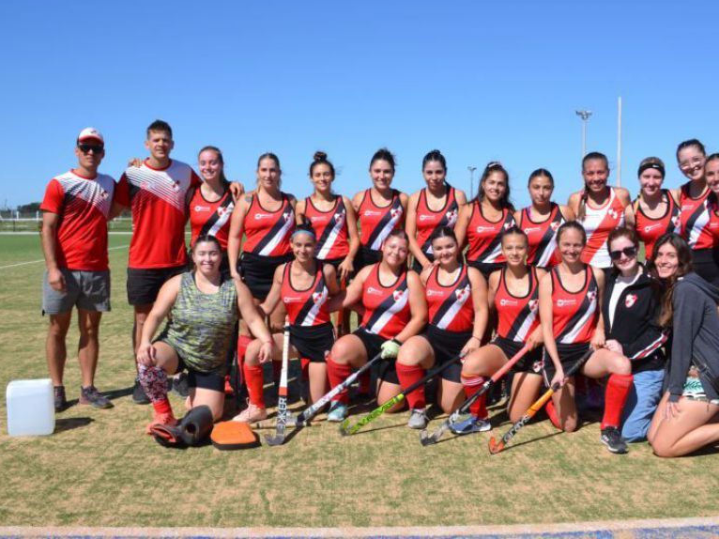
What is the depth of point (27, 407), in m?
3.975
